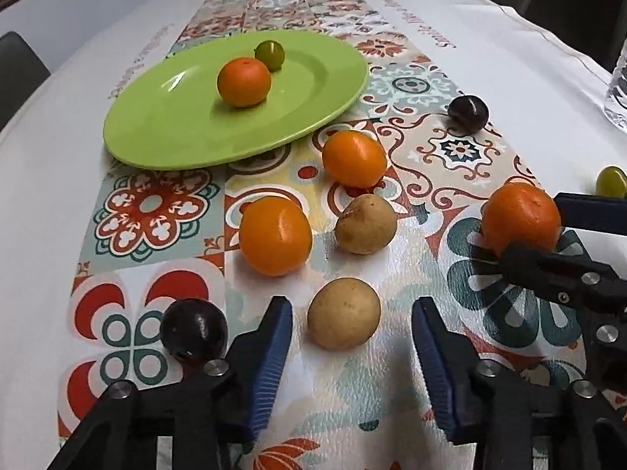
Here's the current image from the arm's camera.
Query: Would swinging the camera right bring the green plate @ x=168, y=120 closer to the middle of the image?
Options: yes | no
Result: no
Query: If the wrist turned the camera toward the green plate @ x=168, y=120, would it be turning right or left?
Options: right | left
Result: left
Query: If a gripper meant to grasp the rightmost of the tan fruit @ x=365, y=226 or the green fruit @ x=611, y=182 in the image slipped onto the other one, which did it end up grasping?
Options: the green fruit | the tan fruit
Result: the tan fruit
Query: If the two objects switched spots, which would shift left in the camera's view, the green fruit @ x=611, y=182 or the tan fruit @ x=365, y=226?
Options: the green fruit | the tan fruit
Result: the green fruit
